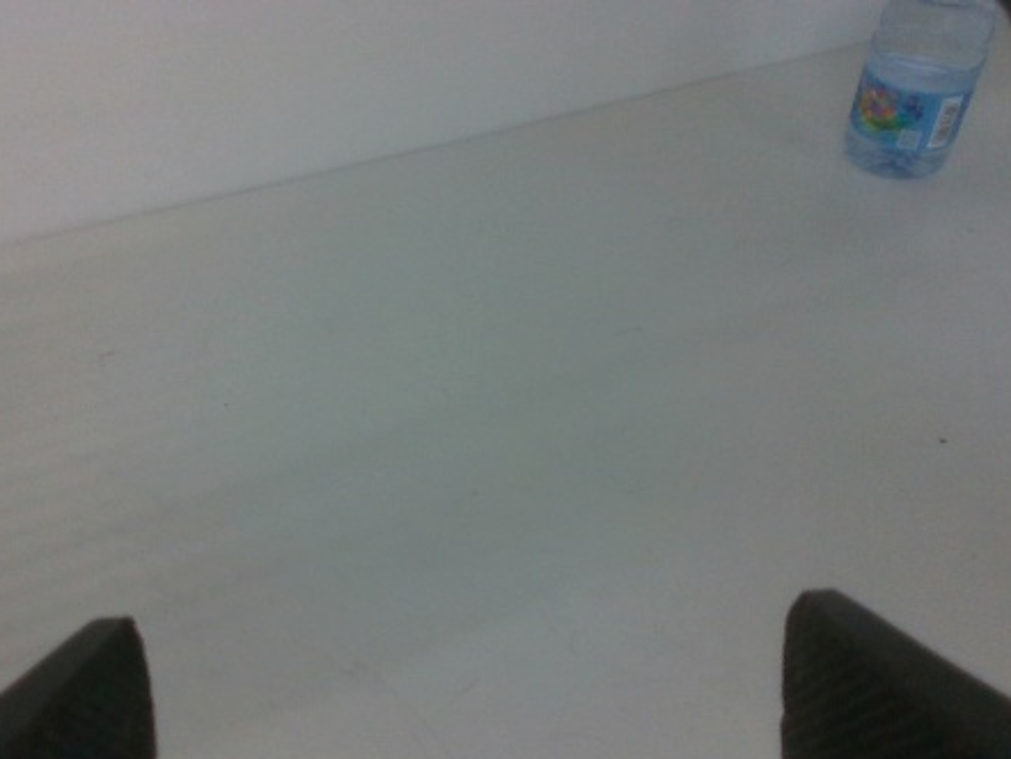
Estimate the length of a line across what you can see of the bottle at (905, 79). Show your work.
Physical size ≈ 6.1 cm
Endpoints: (865, 66), (968, 100)
Apparent size = √((968 - 865)² + (100 - 66)²) = 108 px
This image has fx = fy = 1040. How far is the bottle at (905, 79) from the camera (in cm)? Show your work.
Distance = focal length · physical size / apparent size = 1040 · 6.1 / 108 = 58.7 cm
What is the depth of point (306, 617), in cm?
43.1
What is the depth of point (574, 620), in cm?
42.9
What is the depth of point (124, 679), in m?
0.106
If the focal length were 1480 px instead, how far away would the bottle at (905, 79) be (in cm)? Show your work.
Distance = focal length · physical size / apparent size = 1480 · 6.1 / 108 = 83.6 cm
